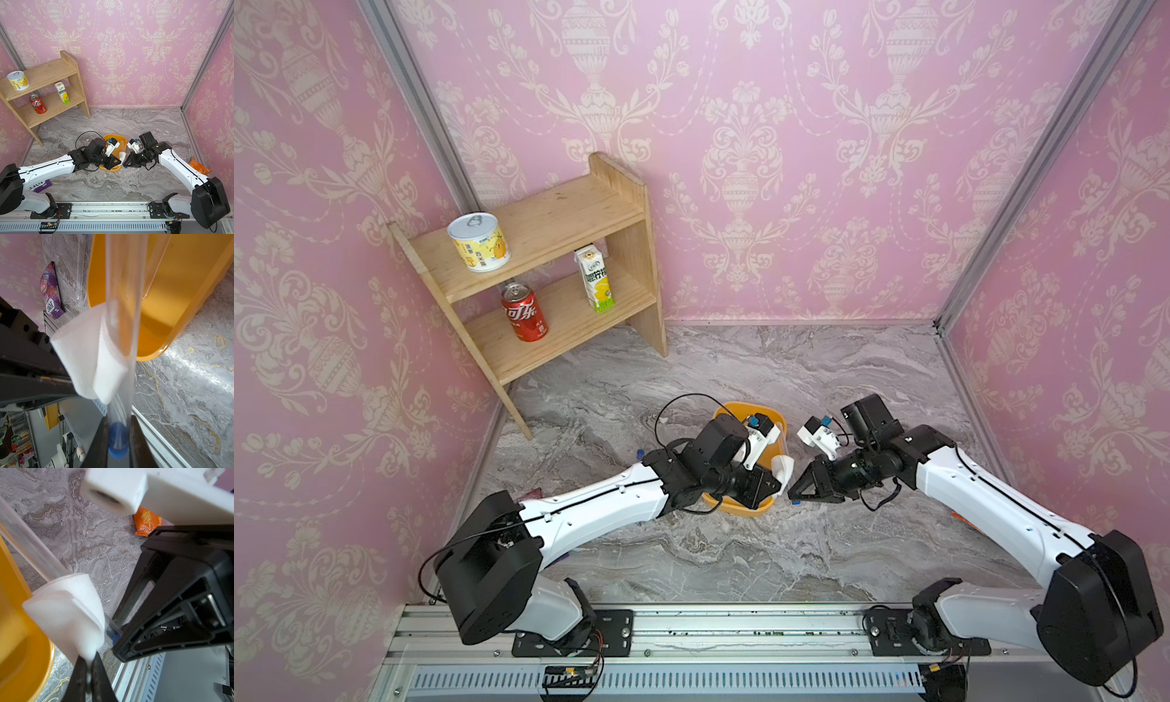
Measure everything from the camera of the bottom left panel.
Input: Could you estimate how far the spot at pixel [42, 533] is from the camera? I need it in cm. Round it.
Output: 22 centimeters
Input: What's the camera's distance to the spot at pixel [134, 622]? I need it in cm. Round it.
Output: 10 centimeters
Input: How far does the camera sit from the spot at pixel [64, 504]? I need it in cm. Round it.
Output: 27 centimeters
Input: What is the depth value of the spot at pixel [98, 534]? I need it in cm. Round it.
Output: 32 centimeters
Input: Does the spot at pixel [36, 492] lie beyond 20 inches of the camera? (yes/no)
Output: No
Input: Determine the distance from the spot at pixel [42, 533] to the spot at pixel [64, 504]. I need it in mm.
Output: 93 millimeters
